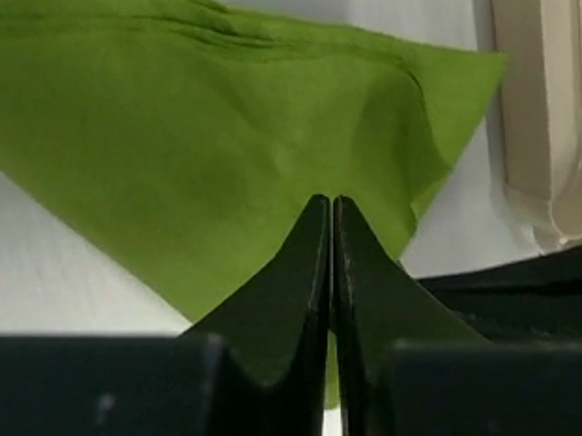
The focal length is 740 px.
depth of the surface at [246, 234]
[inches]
7.4 in
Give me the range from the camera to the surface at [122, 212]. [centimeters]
16.8 cm
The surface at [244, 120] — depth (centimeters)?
17.5 cm
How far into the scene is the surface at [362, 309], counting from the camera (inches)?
3.6 in
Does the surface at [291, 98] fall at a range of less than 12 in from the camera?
yes
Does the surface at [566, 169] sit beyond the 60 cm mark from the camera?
no
